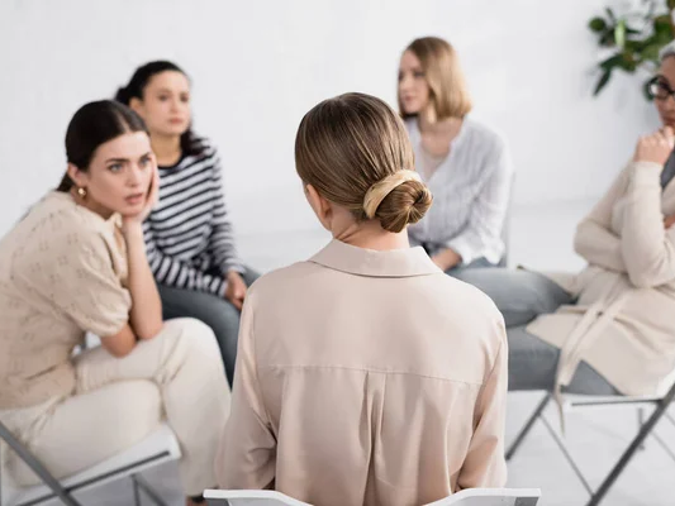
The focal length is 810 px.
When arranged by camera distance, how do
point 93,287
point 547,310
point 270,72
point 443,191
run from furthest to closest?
point 270,72 → point 443,191 → point 547,310 → point 93,287

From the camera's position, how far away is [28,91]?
15.1ft

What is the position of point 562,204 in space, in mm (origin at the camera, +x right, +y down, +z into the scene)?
(1592, -344, 5759)

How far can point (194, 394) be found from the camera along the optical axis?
82.1 inches

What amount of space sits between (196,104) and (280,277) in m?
3.84

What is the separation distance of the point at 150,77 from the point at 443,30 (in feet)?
9.73

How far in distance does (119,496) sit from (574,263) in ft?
9.46

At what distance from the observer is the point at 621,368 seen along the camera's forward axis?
2.08 meters

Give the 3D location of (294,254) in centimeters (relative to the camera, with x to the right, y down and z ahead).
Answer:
(-26, 1, 485)

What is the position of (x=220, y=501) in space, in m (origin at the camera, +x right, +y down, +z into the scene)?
(-0.18, 0.38, 1.22)

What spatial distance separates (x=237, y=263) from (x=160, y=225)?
30cm

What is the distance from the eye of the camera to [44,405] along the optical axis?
6.53 feet

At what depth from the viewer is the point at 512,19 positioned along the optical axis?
5.35 m

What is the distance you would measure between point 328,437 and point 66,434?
89cm

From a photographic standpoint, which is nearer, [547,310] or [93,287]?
[93,287]

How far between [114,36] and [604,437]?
3.44m

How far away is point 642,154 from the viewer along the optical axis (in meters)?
2.17

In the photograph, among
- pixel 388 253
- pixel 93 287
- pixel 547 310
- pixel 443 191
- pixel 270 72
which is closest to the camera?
pixel 388 253

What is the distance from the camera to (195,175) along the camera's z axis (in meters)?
2.79

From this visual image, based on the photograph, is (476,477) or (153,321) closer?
(476,477)

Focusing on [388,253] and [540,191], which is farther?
[540,191]

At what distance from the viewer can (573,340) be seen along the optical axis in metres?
2.12

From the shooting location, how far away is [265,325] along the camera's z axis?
1313 mm
